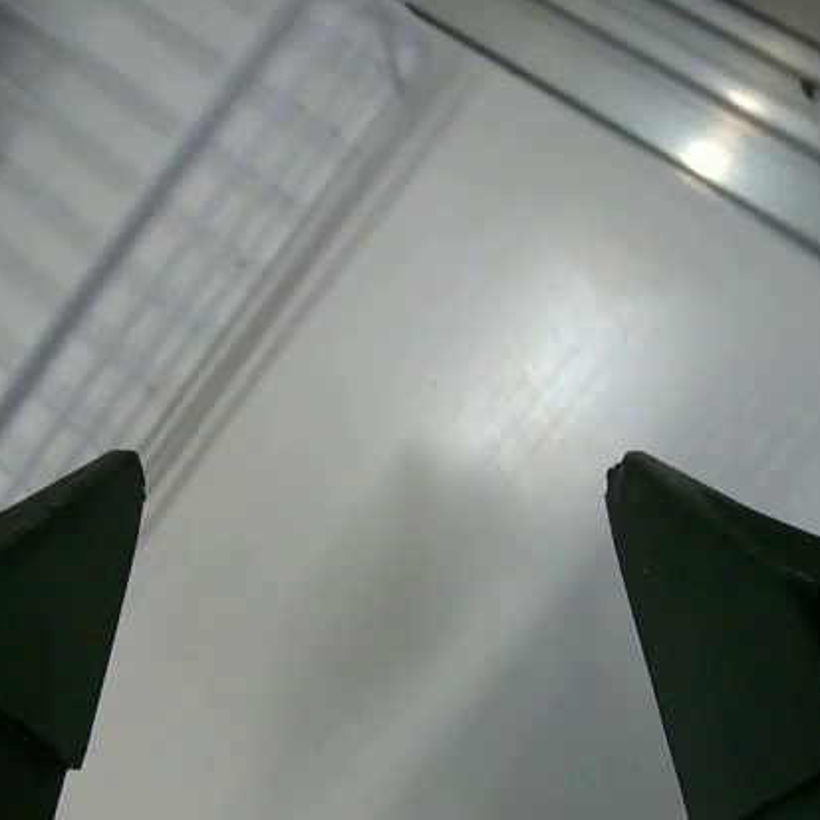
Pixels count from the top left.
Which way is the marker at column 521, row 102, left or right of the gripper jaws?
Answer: The camera can't see the marker from here.
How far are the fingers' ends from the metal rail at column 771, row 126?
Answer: 21.3 cm, roughly.
